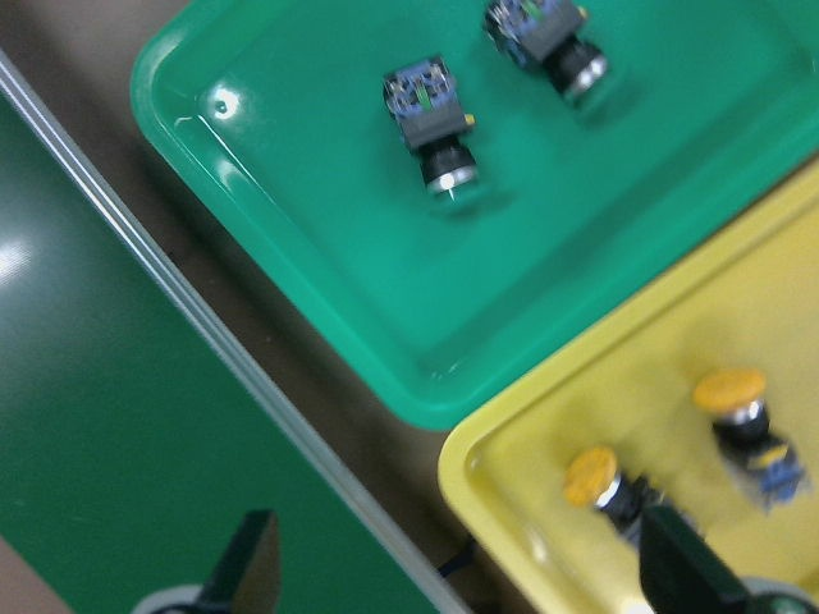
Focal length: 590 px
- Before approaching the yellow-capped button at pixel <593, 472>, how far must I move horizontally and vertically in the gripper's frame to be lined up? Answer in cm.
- right by 9.1 cm and down by 5.3 cm
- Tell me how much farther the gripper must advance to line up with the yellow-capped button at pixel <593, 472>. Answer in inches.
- 6.9 in
